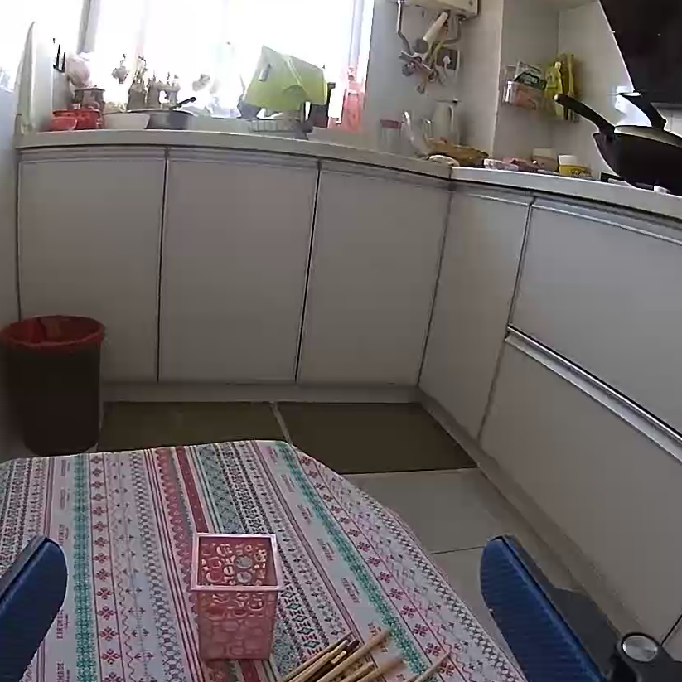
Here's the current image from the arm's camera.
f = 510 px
From the camera's view, relative to the pink perforated holder at x=236, y=570, the red-lined waste bin at x=48, y=354 is on the left.
Moving the wok at x=650, y=155 over to the pink perforated holder at x=236, y=570 requires a horizontal shift in the frame to the left.
Along the camera's depth axis, the red-lined waste bin at x=48, y=354 relative to the pink perforated holder at x=236, y=570 is farther.
The way the red-lined waste bin at x=48, y=354 must go, vertically in the frame, to land at the pink perforated holder at x=236, y=570 is down.
the wok at x=650, y=155 is the destination; in depth from the camera, the pink perforated holder at x=236, y=570 goes farther
Vertical direction of the wok at x=650, y=155 from the pink perforated holder at x=236, y=570 in the frame: up
